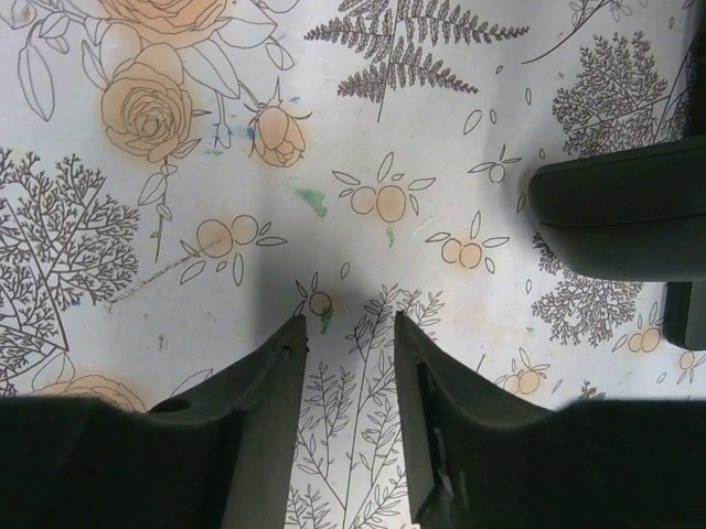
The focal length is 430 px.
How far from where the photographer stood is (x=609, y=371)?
184mm

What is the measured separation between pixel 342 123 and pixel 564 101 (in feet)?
0.274

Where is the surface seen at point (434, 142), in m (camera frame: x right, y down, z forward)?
(0.028, -0.044, 0.151)

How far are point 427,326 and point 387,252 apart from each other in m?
0.033

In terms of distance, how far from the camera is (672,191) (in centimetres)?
11.0

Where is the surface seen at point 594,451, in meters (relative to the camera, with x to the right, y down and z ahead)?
(0.018, 0.014, 0.033)

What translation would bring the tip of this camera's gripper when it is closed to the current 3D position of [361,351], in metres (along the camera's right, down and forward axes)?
(0.004, 0.011, 0.010)

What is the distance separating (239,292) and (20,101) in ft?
0.275

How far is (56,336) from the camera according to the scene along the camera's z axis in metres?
0.137

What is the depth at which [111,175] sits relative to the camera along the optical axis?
13.2 centimetres

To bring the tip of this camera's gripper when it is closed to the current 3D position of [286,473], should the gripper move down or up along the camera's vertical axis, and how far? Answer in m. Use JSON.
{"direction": "down", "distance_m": 0.032}

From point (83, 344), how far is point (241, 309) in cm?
5.1

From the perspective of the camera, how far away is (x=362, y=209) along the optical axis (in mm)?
150

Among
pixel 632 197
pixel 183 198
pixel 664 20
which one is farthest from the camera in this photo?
pixel 664 20

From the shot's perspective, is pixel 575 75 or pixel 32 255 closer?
pixel 32 255

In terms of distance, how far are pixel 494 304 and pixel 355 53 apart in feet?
0.339

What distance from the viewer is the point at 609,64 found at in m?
0.159

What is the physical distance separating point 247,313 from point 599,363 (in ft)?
0.482

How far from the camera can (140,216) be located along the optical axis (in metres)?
0.136

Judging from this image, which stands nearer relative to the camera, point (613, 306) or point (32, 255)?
point (32, 255)

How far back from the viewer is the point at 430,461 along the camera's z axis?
7.9cm

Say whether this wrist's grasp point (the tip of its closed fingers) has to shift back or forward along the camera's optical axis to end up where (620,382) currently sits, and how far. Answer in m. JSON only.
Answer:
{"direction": "forward", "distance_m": 0.037}

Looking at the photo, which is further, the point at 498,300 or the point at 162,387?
the point at 498,300

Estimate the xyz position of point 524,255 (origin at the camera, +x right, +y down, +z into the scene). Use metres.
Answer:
(0.066, -0.005, 0.166)

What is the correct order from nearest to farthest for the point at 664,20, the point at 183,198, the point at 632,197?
the point at 632,197 → the point at 183,198 → the point at 664,20

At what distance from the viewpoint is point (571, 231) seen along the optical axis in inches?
5.21

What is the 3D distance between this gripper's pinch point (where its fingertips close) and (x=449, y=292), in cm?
4.1
